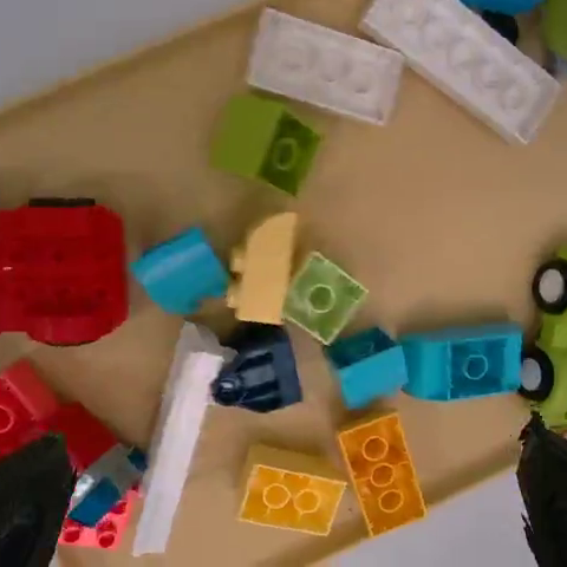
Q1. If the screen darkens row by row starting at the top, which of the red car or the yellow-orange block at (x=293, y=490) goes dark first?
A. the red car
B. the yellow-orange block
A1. A

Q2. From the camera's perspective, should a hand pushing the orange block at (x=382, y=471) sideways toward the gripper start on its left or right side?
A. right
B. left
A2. A

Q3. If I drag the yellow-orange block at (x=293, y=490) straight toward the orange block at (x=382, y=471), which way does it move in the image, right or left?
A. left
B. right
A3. B

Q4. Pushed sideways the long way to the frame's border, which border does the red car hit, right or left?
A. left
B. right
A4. B

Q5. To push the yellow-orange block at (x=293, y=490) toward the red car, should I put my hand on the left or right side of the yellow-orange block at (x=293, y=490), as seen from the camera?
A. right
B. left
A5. A

